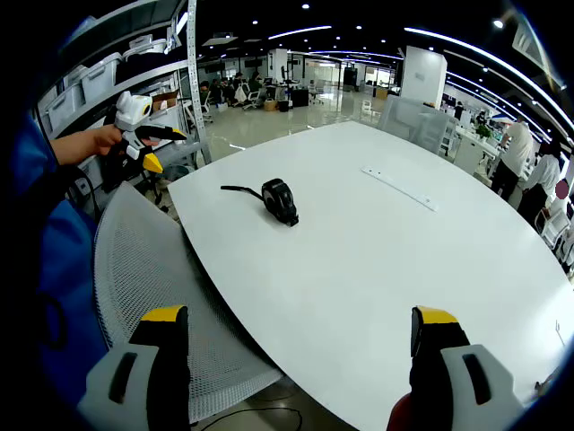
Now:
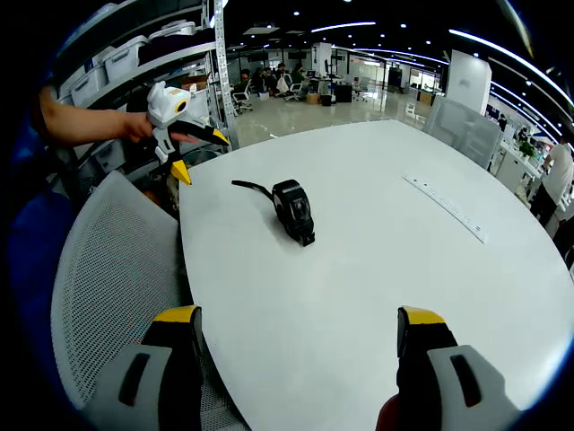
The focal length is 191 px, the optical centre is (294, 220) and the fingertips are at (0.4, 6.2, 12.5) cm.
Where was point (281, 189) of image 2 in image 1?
[270, 185]
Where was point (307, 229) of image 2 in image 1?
[292, 213]
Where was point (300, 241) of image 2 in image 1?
[288, 223]
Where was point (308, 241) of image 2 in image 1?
[294, 222]
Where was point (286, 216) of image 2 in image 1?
[276, 206]
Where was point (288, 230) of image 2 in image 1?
[278, 216]
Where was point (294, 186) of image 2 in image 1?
[279, 182]
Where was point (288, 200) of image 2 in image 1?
[277, 193]
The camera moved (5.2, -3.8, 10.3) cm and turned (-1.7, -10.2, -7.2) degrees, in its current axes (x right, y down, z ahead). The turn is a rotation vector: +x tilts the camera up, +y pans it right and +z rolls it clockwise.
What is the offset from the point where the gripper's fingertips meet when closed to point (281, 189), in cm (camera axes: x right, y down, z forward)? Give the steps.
Match in image 1: (270, 185)
Lens distortion: small
Without the rotation = (270, 185) rotated by (1.7, 10.2, 7.2) degrees = (309, 179)
Shift in x = 309 − 281 = 28 px
Pixels from centre = 309 − 294 = 15 px
Depth = (focal length × move right − pixels from centre × move ahead) / shift = (191 × 5.2 − 15 × 10.3) / 28 = (993.2 − 154.5) / 28 = 838.7 / 28 = 30.0 cm
Right of the camera = (x − centre x) × depth / focal length = (281 − 294) × 30.0 / 191 = -2.0 cm
Down from the camera = (y − centre y) × depth / focal length = (189 − 220) × 30.0 / 191 = -4.9 cm
Offset = (right, down, depth) − fingertips = (-2.0, -4.9, 30.0) − (0.4, 6.2, 12.5) = (-2.4, -11.1, 17.5) cm
Between the fingers? no
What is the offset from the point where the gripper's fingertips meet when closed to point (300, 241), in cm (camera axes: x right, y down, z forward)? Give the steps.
Match in image 1: (288, 223)
Lens distortion: small
Without the rotation = (288, 223) rotated by (1.7, 10.2, 7.2) degrees = (322, 219)
Shift in x = 322 − 300 = 22 px
Pixels from centre = 322 − 294 = 28 px
Depth = (focal length × move right − pixels from centre × move ahead) / shift = (191 × 5.2 − 28 × 10.3) / 22 = (993.2 − 288.4) / 22 = 704.8 / 22 = 32.0 cm
Right of the camera = (x − centre x) × depth / focal length = (300 − 294) × 32.0 / 191 = 1.0 cm
Down from the camera = (y − centre y) × depth / focal length = (241 − 220) × 32.0 / 191 = 3.5 cm
Offset = (right, down, depth) − fingertips = (1.0, 3.5, 32.0) − (0.4, 6.2, 12.5) = (0.6, -2.7, 19.5) cm
Between the fingers? no
